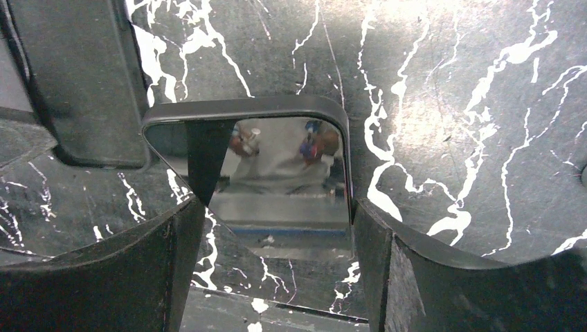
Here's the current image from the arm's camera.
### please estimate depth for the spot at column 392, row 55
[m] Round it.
0.15m

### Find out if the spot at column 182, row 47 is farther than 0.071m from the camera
yes

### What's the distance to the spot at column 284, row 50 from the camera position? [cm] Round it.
16cm

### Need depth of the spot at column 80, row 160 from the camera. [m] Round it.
0.21m

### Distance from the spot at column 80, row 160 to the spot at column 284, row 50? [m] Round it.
0.17m

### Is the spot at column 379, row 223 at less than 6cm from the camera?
no

